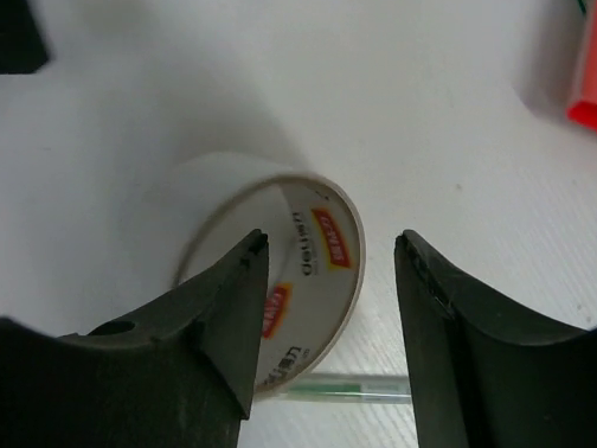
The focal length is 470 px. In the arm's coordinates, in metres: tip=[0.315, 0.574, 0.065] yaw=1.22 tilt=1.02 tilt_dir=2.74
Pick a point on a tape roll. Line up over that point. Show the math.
Tape roll: at (301, 237)
Where the gripper would land: (317, 244)
Offset right in the picture ≈ -0.008 m
Offset up in the picture ≈ 0.002 m
Picture right, in the arm's axes = (cos(yaw), sin(yaw)) = (cos(1.22), sin(1.22)) = (0.344, 0.939)
Picture up, in the arm's axes = (-sin(yaw), cos(yaw)) = (-0.939, 0.344)
Move = offset right * picture right + offset up * picture up = -0.008 * (0.344, 0.939) + 0.002 * (-0.939, 0.344) = (-0.005, -0.007) m
Target = tip + move = (0.315, 0.574) + (-0.005, -0.007) = (0.310, 0.567) m
Length of the move = sqrt((-0.005)^2 + (-0.007)^2) = 0.009 m
Already lined up (within 0.02 m)? 0.009 < 0.02, so yes
